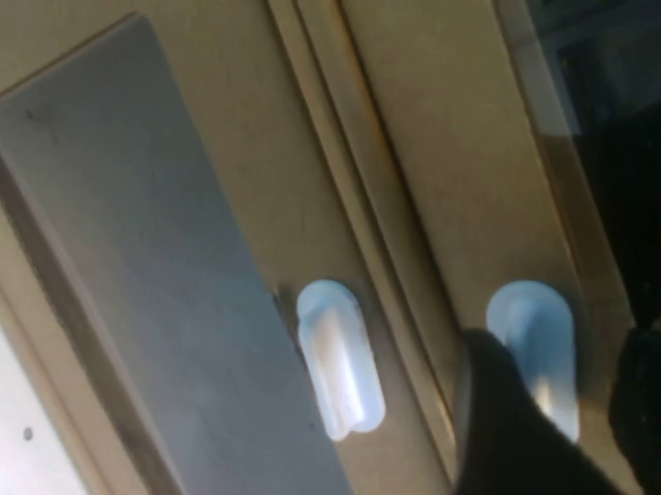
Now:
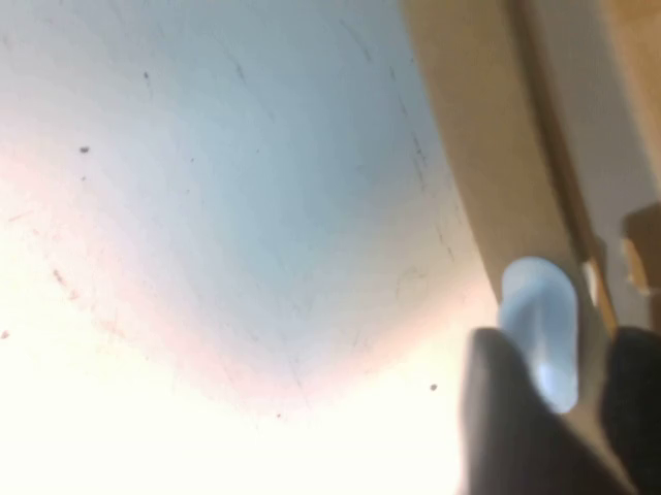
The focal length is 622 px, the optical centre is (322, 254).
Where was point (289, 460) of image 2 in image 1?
out of view
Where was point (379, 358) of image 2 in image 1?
out of view
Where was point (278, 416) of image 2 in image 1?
out of view
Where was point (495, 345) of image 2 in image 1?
on the gripper
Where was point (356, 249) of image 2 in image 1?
out of view
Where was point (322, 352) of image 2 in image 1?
out of view
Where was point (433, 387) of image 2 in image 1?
out of view
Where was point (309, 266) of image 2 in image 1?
out of view
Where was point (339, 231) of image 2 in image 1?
out of view
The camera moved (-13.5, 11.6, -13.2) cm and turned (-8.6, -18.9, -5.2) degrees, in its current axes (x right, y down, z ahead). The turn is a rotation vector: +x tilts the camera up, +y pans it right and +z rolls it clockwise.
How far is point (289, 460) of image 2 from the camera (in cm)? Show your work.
Same point in image 1: out of view, so can't triangulate
Depth: about 26.6 cm
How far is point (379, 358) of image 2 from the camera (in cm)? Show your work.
Same point in image 1: out of view, so can't triangulate
Depth: about 30.0 cm
